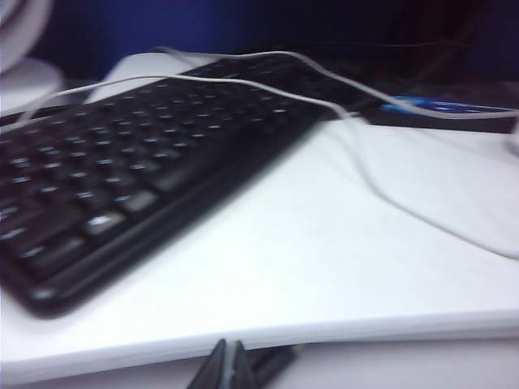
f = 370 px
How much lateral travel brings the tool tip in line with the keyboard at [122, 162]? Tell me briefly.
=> From here, 0.081 meters left.
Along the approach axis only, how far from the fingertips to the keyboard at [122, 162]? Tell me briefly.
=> Estimated 0.142 meters.
